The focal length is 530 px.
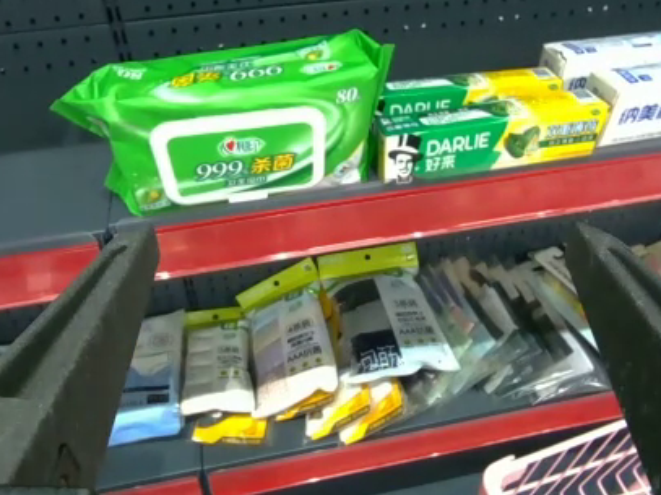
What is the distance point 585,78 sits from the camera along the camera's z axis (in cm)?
46.3

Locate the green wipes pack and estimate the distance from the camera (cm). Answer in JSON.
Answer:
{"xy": [233, 116], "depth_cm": 35.2}

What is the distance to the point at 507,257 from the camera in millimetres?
1081

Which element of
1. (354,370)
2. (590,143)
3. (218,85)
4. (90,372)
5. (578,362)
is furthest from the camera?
(578,362)

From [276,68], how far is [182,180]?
10.1cm

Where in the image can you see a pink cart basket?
[580,489]

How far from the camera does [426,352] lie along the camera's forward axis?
818mm

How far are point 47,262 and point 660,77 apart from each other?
510 mm

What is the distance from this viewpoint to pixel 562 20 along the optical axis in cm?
71.2

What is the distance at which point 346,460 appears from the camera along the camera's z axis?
83.5 cm

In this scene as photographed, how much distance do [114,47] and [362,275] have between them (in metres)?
0.520

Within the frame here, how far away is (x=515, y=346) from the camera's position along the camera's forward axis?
975mm

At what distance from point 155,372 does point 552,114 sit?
0.607 m

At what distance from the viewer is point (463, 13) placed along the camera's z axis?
669mm

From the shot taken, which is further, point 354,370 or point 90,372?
point 354,370

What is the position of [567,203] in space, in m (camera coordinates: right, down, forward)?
(0.214, -0.039, 0.486)

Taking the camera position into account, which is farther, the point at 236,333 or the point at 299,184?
the point at 236,333

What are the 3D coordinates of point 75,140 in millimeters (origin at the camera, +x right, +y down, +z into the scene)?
(-238, -100, 494)

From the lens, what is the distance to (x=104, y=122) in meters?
0.339
